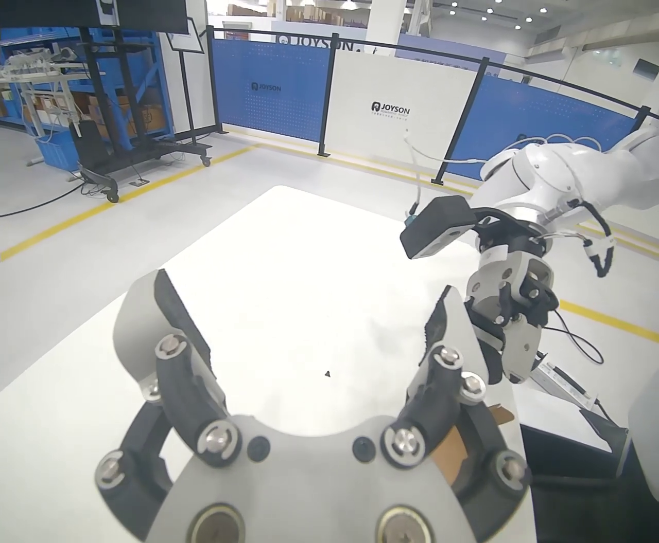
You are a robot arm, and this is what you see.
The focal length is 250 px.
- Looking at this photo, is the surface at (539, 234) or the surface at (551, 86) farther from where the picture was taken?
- The surface at (551, 86)
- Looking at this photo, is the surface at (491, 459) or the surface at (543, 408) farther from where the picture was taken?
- The surface at (543, 408)
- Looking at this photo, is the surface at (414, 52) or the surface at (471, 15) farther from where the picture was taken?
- The surface at (471, 15)
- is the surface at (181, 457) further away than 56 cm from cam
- No
